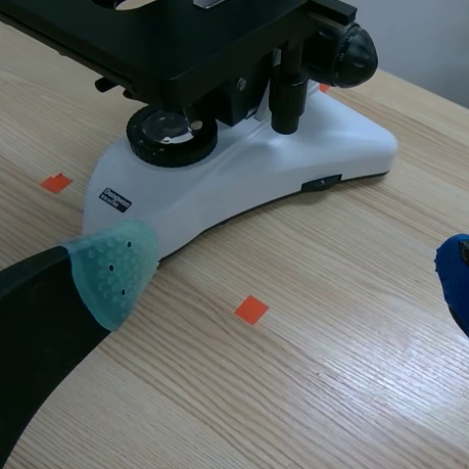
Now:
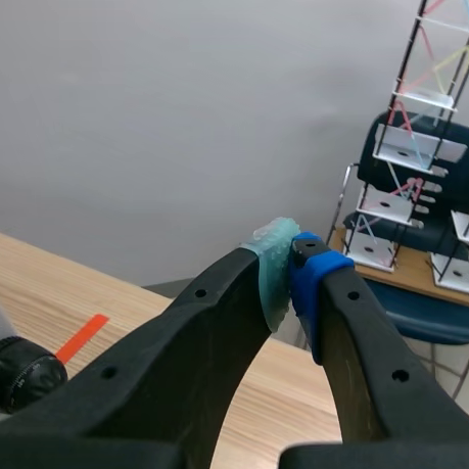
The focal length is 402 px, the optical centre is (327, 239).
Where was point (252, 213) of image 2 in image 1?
[405, 66]
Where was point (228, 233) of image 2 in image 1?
hidden
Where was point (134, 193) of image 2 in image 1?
hidden
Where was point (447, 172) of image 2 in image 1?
out of view
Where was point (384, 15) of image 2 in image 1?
out of view
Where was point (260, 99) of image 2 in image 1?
out of view
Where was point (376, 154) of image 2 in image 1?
out of view
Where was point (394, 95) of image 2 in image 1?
out of view
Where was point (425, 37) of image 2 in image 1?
out of view
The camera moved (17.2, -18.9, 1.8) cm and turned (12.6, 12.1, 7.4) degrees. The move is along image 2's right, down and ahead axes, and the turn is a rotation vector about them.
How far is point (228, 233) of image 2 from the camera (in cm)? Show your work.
Match in image 1: hidden, so can't triangulate
Depth by eye: about 144.0 cm
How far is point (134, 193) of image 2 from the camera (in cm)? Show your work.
Match in image 1: hidden, so can't triangulate
Depth by eye: about 118.3 cm
